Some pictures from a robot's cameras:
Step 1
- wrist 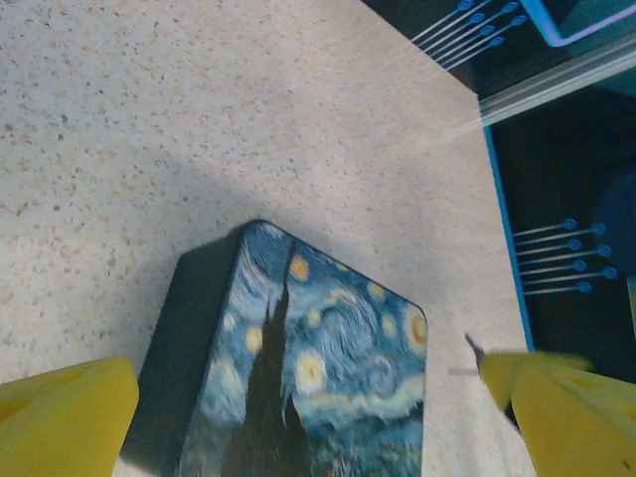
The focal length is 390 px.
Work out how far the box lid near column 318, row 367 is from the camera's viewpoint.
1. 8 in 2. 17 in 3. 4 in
1
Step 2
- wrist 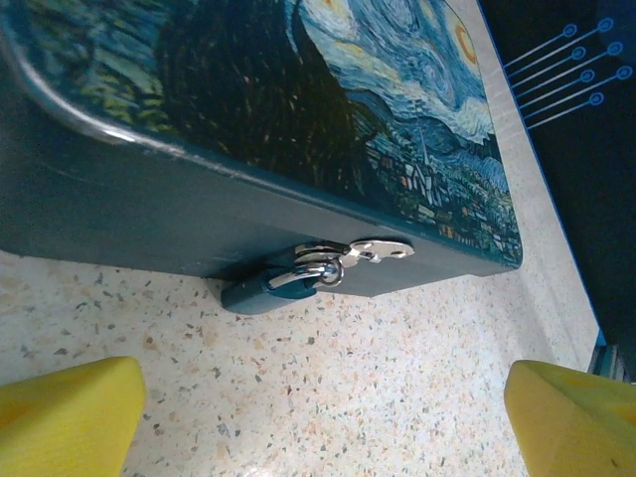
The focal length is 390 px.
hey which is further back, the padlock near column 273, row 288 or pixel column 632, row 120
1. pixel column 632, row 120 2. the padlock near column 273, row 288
1
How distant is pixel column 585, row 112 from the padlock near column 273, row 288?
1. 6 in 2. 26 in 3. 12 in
2
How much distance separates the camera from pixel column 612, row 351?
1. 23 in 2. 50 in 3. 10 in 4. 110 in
1
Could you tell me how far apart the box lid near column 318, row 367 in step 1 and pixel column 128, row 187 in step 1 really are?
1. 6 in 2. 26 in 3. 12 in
1
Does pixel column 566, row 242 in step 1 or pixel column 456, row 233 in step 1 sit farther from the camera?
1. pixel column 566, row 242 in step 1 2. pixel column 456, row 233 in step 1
1
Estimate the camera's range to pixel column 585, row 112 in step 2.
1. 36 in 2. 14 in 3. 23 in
3
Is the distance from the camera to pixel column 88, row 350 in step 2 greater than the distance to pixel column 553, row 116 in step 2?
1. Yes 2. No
2
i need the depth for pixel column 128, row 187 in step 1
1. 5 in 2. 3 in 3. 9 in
3
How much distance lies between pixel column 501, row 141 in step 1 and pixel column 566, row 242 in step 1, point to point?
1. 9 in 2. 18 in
1
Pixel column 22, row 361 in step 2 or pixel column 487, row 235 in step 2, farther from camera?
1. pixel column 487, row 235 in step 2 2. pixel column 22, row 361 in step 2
1
